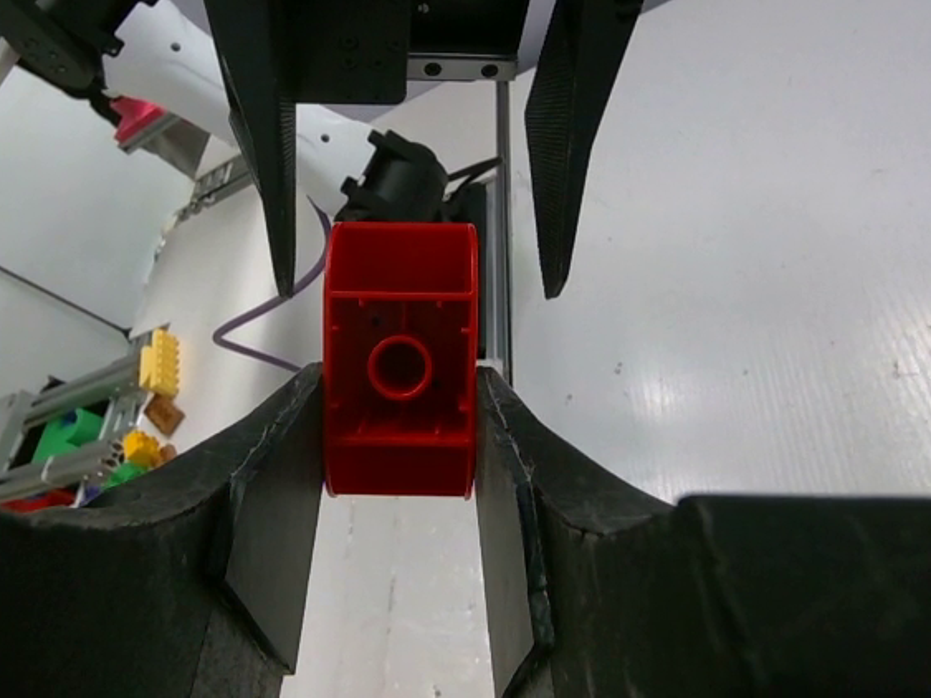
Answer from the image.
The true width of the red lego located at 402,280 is 0.03m.
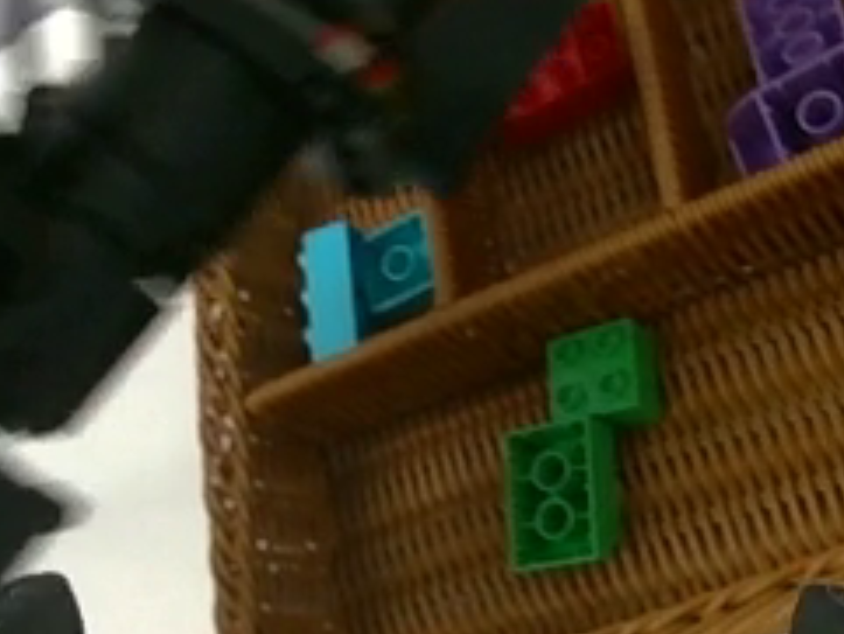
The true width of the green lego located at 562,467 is 0.04m.
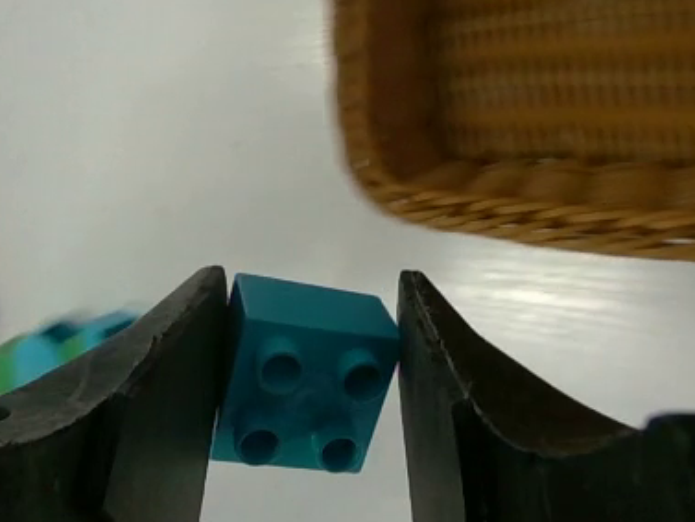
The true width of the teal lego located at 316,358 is 0.03m.
